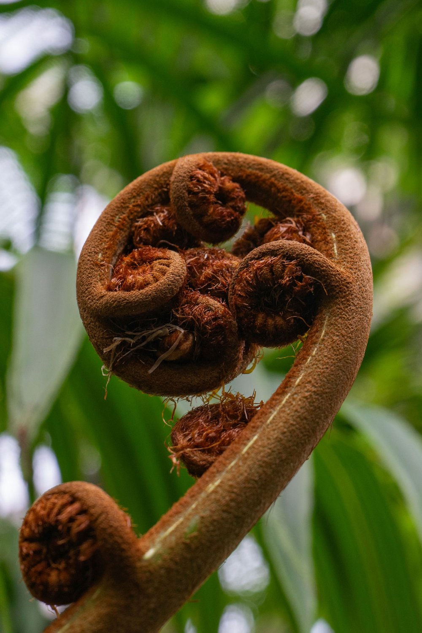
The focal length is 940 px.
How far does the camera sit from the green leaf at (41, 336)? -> 81 cm
